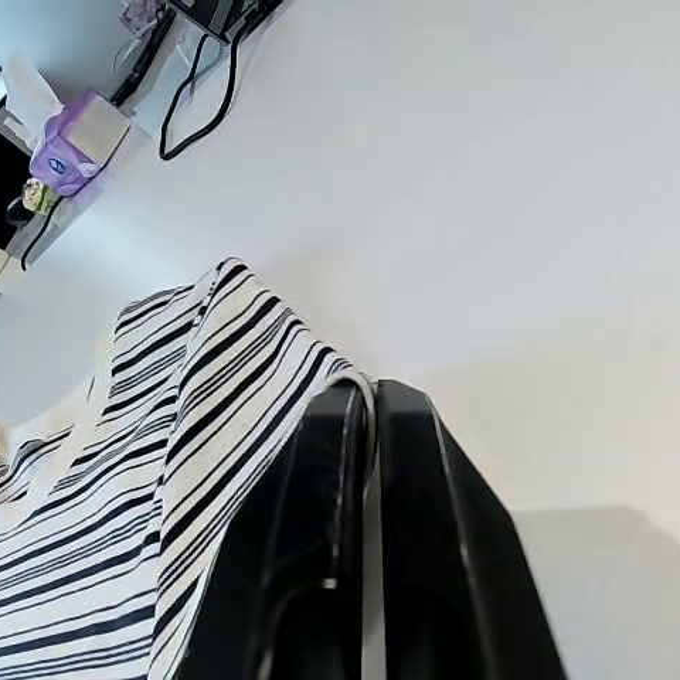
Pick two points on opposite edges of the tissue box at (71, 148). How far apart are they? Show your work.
Real size ≈ 14.2 cm
Endpoints: (45, 181), (109, 103)
Apparent size = √((109 - 45)² + (181 - 103)²) = 101 px
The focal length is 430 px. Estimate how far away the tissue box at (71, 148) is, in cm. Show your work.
Distance from the camera = focal length × real size / apparent size = 430 × 14.2 / 101 = 60.5 cm
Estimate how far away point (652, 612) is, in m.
0.071
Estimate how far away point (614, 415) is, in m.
0.087
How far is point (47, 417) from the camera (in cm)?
24.0
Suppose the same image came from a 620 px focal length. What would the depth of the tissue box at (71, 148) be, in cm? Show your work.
Distance from the camera = focal length × real size / apparent size = 620 × 14.2 / 101 = 87.2 cm
